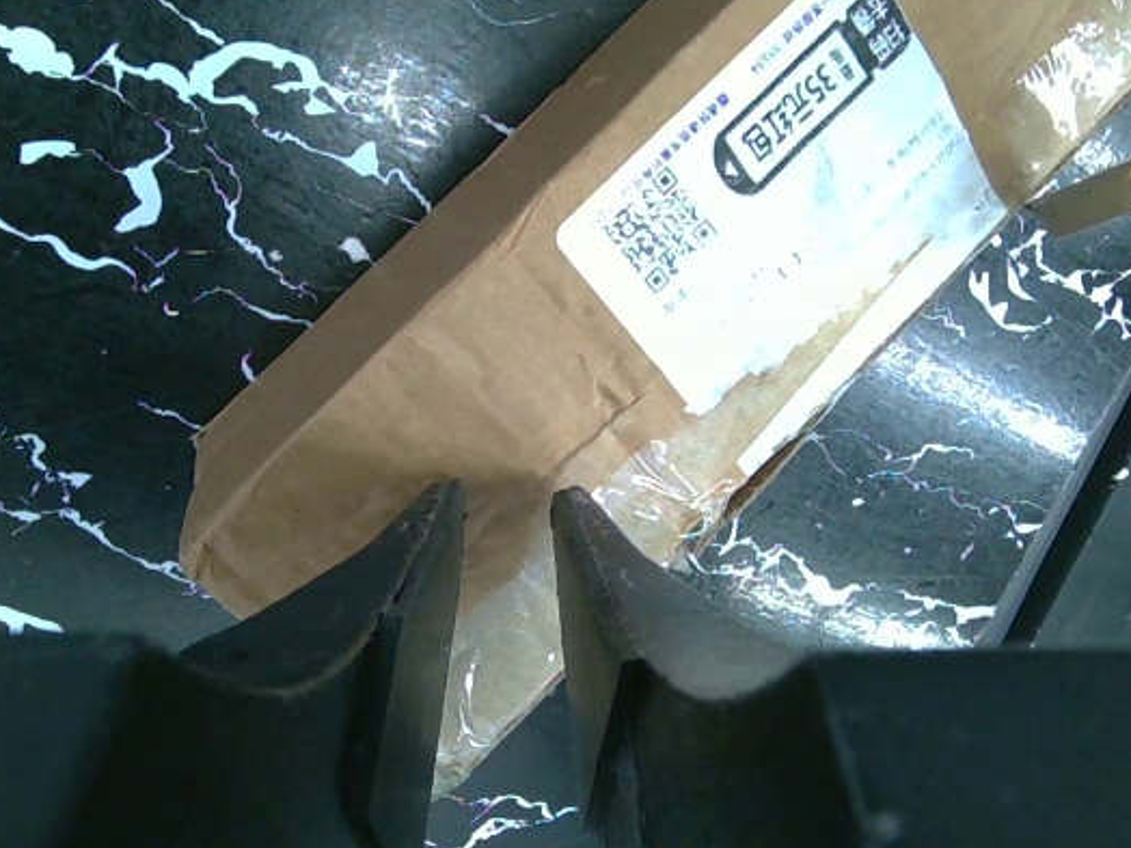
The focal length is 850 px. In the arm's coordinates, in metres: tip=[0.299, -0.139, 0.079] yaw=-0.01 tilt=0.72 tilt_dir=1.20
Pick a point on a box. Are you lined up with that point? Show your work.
Box: pixel (680, 260)
Spot straight below the gripper: (498, 503)
Error right in the image ≈ 0.032 m
Error up in the image ≈ 0.043 m
Image right, in the arm's axes = (cos(yaw), sin(yaw)) = (cos(-0.01), sin(-0.01)) = (1.000, -0.010)
Image up, in the arm's axes = (-sin(yaw), cos(yaw)) = (0.010, 1.000)
Move = error right * image right + error up * image up = 0.032 * (1.000, -0.010) + 0.043 * (0.010, 1.000) = (0.032, 0.043) m
New position = tip + move = (0.299, -0.139) + (0.032, 0.043) = (0.331, -0.096) m
Distance to move = sqrt(0.032^2 + 0.043^2) = 0.054 m
Lined up (within 0.02 m)? 0.054 >= 0.02, so no
